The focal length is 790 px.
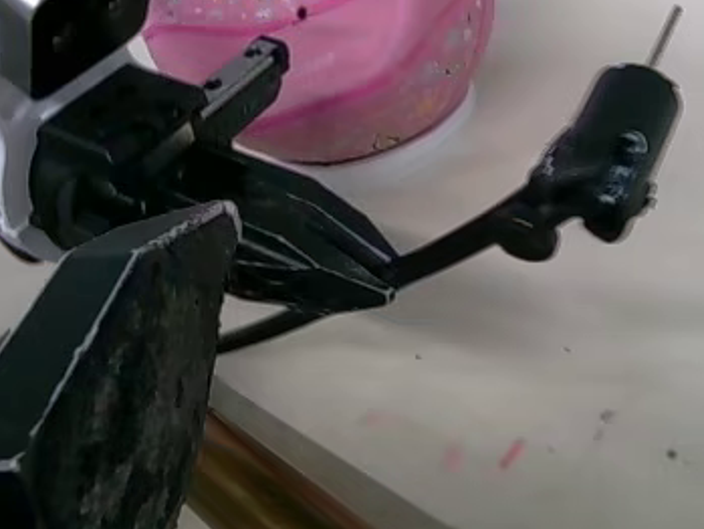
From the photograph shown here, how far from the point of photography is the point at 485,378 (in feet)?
0.878

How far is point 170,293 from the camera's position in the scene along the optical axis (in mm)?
83

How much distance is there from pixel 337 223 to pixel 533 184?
0.088 meters

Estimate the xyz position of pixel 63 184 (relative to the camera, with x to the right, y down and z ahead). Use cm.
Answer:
(-7.8, -2.2, 22.3)

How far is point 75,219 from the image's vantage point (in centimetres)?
22.7

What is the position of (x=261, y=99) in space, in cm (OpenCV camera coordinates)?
(-2.8, -5.2, 25.1)

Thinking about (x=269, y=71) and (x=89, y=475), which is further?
(x=269, y=71)

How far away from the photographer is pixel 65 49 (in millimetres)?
199

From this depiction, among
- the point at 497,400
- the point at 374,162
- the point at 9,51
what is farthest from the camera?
the point at 374,162

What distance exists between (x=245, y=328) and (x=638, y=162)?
0.742 feet

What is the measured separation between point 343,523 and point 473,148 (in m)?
0.225

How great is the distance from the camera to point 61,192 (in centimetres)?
22.4

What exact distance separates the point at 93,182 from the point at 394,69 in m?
0.159

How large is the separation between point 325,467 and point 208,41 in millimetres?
223

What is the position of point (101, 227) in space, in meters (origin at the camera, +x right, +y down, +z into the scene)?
(-0.068, -0.011, 0.227)

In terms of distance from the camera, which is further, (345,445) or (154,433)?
(345,445)

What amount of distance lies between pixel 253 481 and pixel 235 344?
0.379 ft

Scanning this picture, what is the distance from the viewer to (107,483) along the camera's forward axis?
7.0cm

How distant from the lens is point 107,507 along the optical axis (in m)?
0.070

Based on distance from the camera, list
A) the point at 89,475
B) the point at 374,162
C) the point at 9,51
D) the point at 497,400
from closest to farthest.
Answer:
the point at 89,475
the point at 9,51
the point at 497,400
the point at 374,162

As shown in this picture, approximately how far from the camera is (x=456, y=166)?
1.217ft

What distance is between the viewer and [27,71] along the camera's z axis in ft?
0.641
